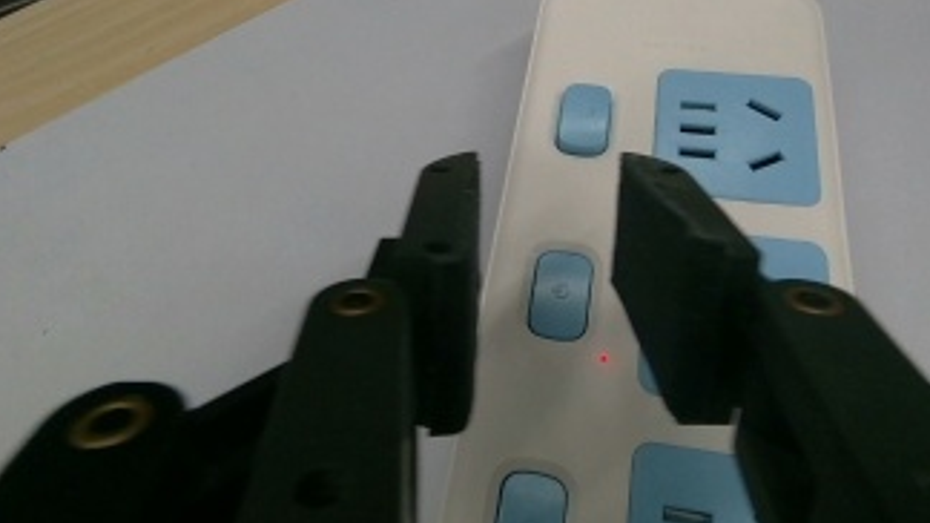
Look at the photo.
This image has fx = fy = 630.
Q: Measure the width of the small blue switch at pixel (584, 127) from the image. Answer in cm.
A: 1.2 cm
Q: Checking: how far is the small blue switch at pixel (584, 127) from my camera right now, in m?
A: 0.141 m
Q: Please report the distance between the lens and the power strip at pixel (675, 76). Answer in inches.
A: 5.8 in
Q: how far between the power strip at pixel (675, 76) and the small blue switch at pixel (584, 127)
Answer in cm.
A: 2.7 cm
